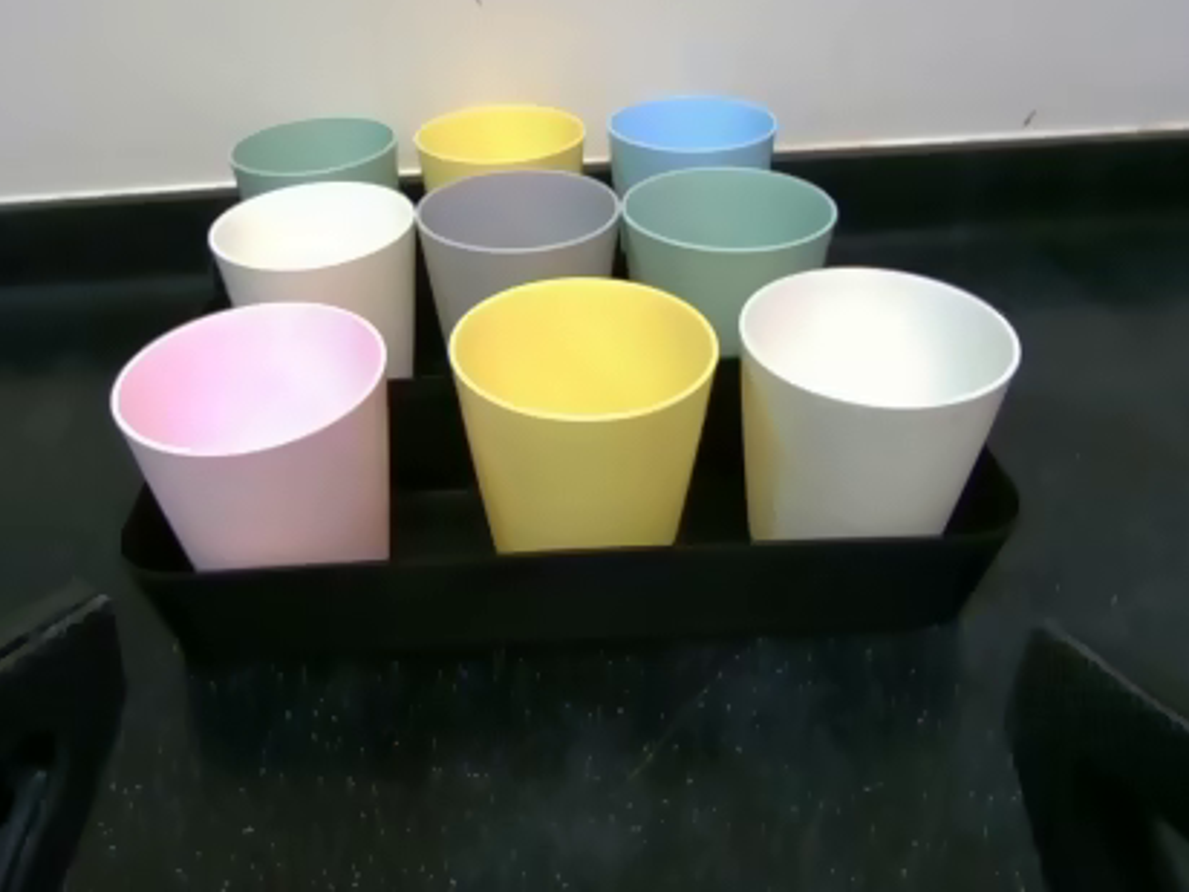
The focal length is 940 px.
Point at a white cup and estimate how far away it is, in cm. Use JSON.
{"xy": [878, 353], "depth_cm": 29.3}
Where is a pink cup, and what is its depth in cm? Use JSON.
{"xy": [252, 411], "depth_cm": 29.6}
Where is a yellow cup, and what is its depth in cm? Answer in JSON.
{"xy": [584, 353], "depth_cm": 29.8}
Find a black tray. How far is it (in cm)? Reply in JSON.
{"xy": [451, 593], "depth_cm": 26.7}
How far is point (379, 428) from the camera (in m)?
0.265
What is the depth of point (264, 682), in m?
0.284
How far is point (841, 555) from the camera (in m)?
0.263
